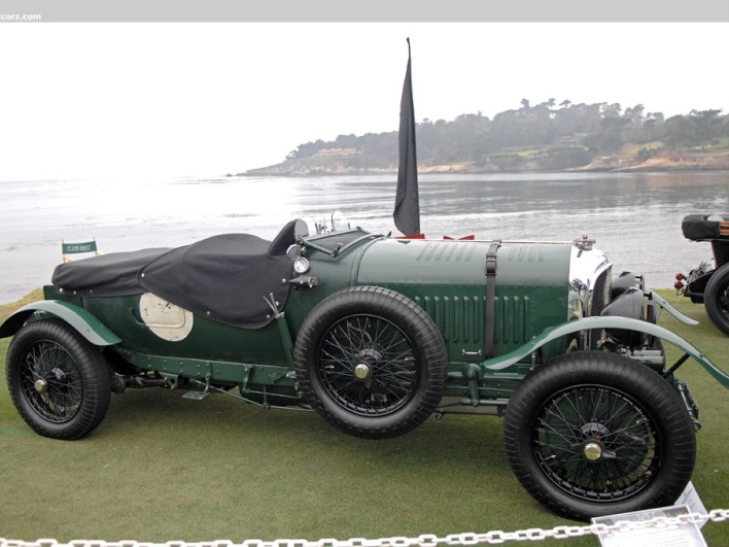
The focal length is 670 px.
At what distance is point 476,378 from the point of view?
13.1ft

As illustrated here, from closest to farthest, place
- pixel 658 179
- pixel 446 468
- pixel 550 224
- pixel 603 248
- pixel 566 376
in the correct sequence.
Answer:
1. pixel 566 376
2. pixel 446 468
3. pixel 603 248
4. pixel 550 224
5. pixel 658 179

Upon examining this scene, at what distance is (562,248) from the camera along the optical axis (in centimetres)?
415

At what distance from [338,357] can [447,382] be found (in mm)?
676

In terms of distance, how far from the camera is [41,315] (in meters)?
4.90

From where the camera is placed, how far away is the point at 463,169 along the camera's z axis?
72745 mm

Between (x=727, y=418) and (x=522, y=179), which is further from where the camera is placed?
(x=522, y=179)

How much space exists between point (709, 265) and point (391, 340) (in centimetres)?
529

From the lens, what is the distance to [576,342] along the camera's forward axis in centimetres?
420

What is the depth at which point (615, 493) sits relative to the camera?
3.49m

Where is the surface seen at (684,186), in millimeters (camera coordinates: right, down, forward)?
(20501, -5549, 43585)

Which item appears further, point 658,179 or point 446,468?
point 658,179

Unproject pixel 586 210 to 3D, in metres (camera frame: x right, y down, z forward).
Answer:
(10.06, -2.85, 30.71)

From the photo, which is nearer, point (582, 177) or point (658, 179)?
point (658, 179)

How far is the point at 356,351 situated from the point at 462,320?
67 cm

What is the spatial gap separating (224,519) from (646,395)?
2.24 metres

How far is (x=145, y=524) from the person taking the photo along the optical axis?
349 cm

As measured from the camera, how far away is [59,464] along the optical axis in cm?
424

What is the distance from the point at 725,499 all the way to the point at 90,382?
3906mm

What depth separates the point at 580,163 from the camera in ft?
235

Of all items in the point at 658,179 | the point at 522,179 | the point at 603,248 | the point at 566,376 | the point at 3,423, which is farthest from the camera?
the point at 522,179

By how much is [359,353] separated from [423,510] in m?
0.93

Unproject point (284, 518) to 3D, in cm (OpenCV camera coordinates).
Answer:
(-42, 130, 354)
